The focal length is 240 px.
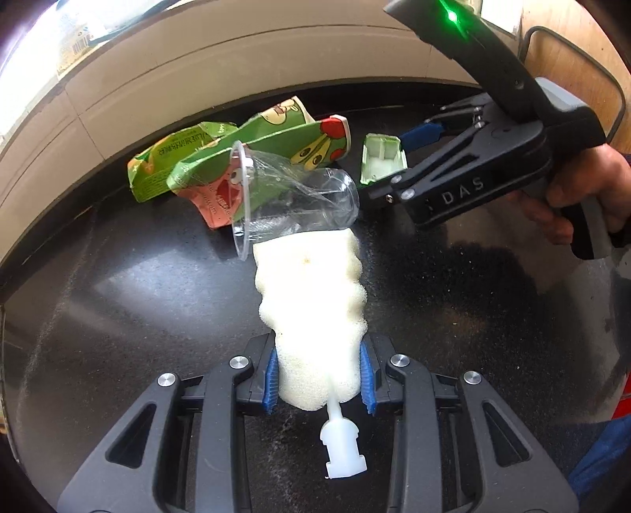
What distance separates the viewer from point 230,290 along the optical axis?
0.153 meters

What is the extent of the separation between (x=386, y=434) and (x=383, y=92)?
1.129 feet

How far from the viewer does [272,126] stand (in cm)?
16.9

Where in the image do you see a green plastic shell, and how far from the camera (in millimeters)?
(383,162), 183 millimeters

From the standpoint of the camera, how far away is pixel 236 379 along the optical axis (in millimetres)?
70

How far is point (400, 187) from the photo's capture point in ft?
0.419

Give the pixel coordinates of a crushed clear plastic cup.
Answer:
(292, 197)

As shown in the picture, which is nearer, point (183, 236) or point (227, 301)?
point (227, 301)

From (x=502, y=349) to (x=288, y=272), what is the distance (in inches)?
6.06

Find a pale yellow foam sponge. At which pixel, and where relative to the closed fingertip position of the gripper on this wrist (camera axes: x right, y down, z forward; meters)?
(312, 296), offset (-0.001, -0.019, -0.032)

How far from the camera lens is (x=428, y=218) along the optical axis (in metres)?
0.114

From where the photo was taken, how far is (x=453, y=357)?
125mm

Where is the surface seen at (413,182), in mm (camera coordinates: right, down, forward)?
(53, -41, 121)

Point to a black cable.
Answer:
(585, 51)

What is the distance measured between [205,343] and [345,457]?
0.361 feet

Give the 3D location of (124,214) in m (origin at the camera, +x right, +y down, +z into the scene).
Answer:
(-0.203, -0.045, 0.196)

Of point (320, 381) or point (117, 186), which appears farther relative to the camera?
point (117, 186)

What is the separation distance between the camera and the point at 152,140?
19.8cm

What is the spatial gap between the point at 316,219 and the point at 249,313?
0.236 ft

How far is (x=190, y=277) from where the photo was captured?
0.159m

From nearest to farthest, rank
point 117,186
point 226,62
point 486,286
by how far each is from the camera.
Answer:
1. point 486,286
2. point 226,62
3. point 117,186
